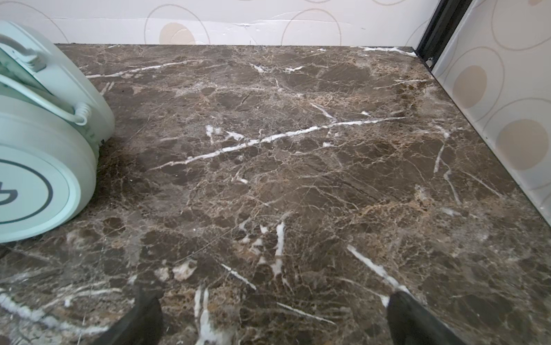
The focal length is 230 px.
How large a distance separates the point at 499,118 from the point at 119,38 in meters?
0.567

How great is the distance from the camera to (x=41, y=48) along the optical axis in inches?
6.29

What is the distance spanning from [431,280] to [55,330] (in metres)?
0.251

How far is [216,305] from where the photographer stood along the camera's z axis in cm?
15.5

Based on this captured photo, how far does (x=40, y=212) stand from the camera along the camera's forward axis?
0.526 feet

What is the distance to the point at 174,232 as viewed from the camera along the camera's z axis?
0.601 ft

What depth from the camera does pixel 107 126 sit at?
0.203 metres

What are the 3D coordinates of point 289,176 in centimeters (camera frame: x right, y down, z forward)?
(1.3, 0.4, 21.8)

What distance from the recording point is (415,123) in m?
0.266

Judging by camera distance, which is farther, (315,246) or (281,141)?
(281,141)

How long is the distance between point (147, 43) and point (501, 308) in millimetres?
513

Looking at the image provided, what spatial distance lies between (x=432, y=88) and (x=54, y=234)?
424 millimetres

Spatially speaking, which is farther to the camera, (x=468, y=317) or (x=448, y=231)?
(x=448, y=231)

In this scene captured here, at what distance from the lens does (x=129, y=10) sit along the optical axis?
1.155 feet

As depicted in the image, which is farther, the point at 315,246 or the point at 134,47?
the point at 134,47

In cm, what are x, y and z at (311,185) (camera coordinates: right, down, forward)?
(3.3, 1.1, 21.2)

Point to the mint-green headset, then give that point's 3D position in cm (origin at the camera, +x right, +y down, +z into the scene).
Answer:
(16,167), at (-15.3, -0.3, 13.8)

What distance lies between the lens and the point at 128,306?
6.05 inches
